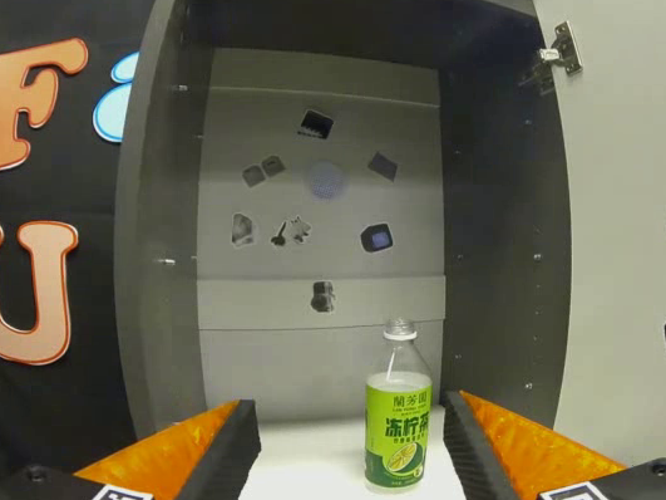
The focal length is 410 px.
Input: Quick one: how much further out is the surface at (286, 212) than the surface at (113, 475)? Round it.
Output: 18 inches
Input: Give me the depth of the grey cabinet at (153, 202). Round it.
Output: 11 inches
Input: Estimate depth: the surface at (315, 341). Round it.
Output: 22 inches
